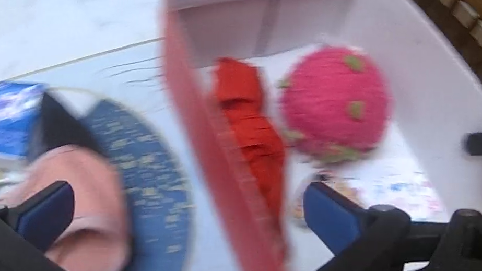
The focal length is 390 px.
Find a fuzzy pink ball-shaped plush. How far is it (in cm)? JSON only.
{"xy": [335, 94], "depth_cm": 27.8}
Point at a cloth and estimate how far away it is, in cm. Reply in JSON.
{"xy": [239, 92], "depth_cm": 30.5}
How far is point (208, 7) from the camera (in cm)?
30.7
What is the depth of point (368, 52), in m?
0.362
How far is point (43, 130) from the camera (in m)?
0.272
